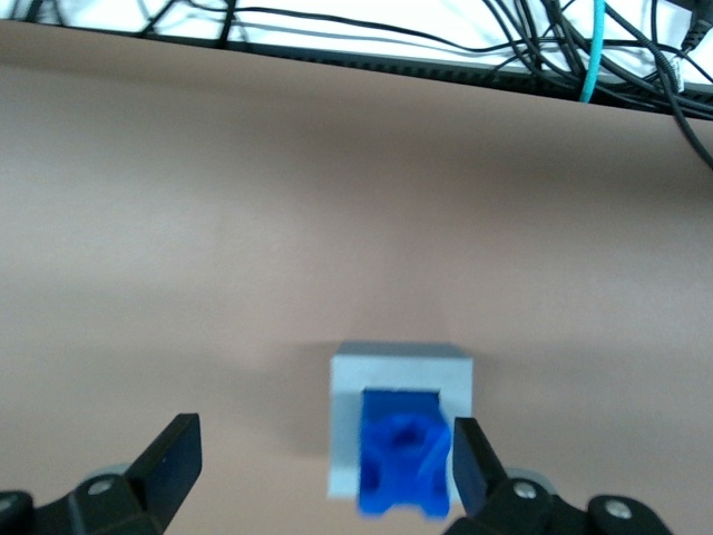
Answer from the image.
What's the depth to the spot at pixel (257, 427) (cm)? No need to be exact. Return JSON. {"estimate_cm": 36}
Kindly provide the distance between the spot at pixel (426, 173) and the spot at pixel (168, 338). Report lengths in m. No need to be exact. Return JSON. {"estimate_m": 0.26}
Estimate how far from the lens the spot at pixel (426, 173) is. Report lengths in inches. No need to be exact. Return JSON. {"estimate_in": 14}
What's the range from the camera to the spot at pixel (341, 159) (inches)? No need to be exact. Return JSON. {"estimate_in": 14}
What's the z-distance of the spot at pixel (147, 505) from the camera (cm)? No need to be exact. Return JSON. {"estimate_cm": 10}
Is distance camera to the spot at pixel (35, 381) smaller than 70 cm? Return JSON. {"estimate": true}
